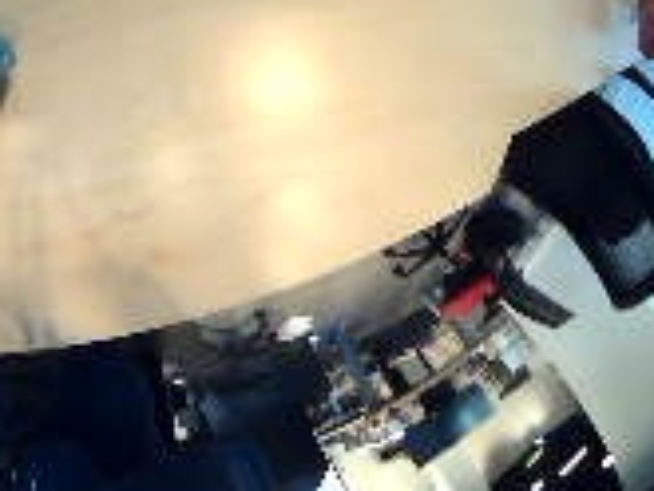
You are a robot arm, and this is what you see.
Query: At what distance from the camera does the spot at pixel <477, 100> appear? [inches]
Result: 6.7 in
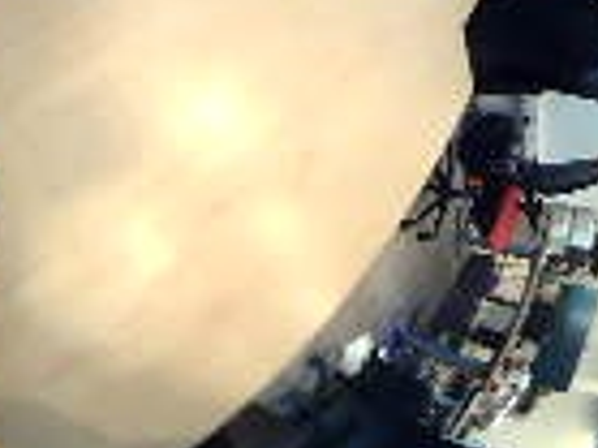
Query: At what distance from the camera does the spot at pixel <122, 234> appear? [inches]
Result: 3.0 in
